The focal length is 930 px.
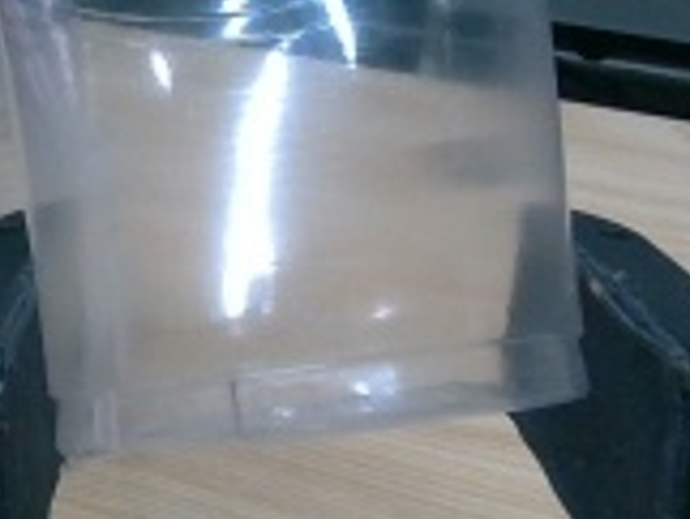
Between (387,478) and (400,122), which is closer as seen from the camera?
(400,122)

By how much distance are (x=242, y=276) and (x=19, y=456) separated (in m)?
0.024

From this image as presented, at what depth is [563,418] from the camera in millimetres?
99

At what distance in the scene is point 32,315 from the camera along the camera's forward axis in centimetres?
7.9

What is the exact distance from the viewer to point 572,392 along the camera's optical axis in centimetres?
9.0

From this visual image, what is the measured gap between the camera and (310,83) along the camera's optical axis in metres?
0.082

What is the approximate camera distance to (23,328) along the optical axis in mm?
77

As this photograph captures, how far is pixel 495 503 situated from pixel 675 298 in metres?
0.185

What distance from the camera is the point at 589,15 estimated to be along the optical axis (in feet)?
5.522

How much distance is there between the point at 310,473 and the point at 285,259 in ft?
0.628

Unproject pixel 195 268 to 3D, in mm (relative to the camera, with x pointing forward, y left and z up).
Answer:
(80, 13, -1)

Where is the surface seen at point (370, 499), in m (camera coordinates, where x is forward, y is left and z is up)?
(0.259, -0.006, -0.065)

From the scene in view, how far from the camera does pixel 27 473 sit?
0.076 meters

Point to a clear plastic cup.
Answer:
(285, 152)

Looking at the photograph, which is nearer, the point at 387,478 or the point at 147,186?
the point at 147,186

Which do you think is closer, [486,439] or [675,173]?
[486,439]

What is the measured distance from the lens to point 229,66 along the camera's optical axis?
0.265ft

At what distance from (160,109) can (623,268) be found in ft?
0.153
